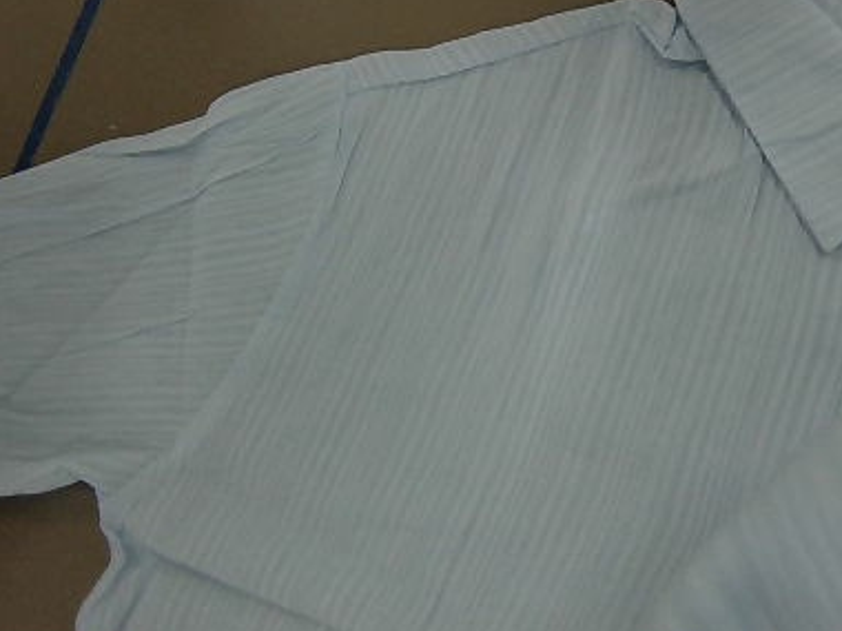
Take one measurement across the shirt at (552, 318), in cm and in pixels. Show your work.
True size: about 24.1 cm
Opposite edges: (463, 37), (644, 605)
Apparent size = sqrt((644 - 463)^2 + (605 - 37)^2) = 596 px
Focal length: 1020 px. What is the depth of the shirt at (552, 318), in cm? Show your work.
Depth = focal length * true size / apparent size = 1020 * 24.1 / 596 = 41.2 cm
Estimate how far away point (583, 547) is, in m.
0.381
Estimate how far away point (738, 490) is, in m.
0.368
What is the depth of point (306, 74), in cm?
47.0
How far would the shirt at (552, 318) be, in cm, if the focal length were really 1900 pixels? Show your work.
Depth = focal length * true size / apparent size = 1900 * 24.1 / 596 = 76.8 cm
